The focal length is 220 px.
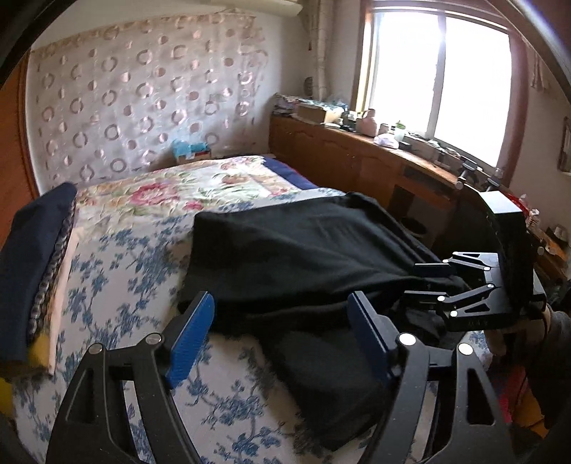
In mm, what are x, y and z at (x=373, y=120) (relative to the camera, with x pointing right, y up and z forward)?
(719, 927, 1421)

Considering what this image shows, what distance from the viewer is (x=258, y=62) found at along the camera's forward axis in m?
1.553

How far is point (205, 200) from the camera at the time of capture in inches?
35.06

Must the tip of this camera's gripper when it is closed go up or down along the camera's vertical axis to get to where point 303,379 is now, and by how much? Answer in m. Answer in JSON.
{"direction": "down", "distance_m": 0.078}

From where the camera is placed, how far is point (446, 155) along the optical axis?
1097 millimetres

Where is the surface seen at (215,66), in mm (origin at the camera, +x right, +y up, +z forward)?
(-553, 1475, 1392)

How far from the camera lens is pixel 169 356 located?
0.213ft

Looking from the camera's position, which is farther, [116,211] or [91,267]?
[116,211]

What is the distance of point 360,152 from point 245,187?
0.866m

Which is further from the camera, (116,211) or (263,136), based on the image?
(263,136)

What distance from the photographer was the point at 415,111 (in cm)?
129.9

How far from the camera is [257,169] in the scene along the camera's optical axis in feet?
4.063

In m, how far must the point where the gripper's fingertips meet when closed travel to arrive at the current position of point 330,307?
0.086

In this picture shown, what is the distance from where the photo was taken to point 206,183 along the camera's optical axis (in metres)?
1.040

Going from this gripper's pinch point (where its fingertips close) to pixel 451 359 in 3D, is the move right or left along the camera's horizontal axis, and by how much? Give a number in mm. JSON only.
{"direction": "right", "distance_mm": 66}

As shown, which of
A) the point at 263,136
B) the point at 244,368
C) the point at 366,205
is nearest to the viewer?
the point at 244,368

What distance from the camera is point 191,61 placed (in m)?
1.257

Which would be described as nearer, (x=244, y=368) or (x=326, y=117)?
(x=244, y=368)

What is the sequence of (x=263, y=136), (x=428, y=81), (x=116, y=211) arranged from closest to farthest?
(x=116, y=211) < (x=428, y=81) < (x=263, y=136)

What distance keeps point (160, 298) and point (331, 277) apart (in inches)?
7.39

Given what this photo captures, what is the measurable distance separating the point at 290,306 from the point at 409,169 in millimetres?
1336

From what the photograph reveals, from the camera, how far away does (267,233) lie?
0.275 m

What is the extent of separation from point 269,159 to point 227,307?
4.494 ft

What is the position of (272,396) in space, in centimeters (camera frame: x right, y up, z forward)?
(-0.7, -12.7, 14.9)

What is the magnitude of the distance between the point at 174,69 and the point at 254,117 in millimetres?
914

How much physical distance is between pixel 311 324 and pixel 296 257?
3.13 inches

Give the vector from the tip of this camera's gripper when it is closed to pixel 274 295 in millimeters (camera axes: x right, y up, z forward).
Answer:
(-5, -19, 80)
